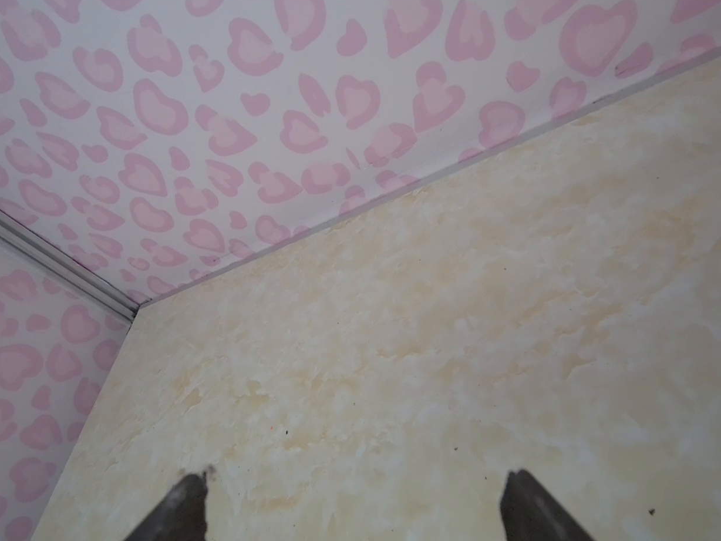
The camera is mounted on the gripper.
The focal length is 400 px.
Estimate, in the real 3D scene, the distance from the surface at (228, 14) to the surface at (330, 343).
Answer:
0.366 meters
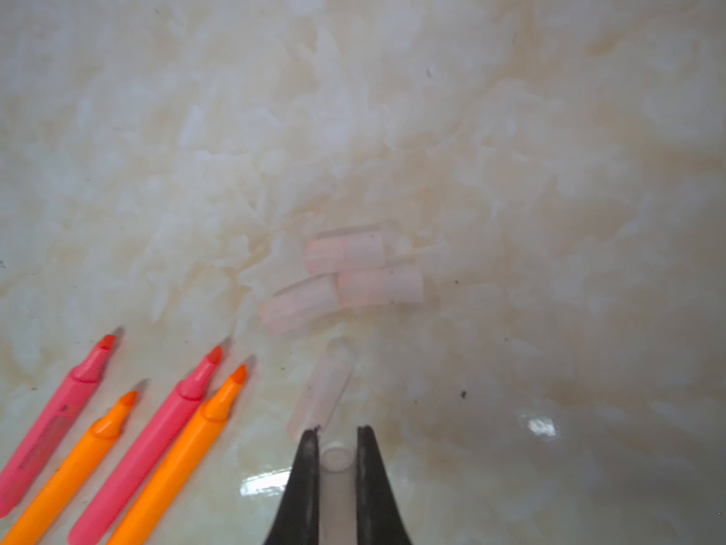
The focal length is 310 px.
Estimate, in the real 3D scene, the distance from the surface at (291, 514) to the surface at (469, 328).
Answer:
0.098 meters
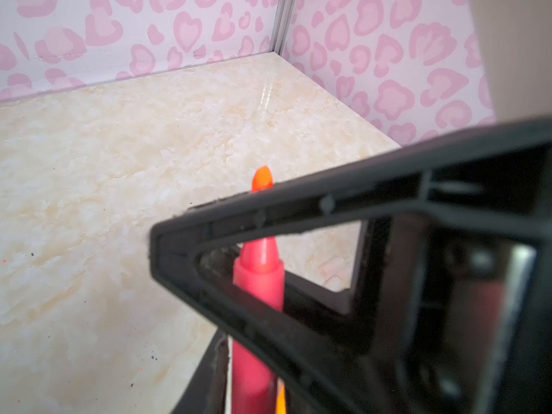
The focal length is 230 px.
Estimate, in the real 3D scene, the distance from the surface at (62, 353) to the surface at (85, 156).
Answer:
0.251 meters
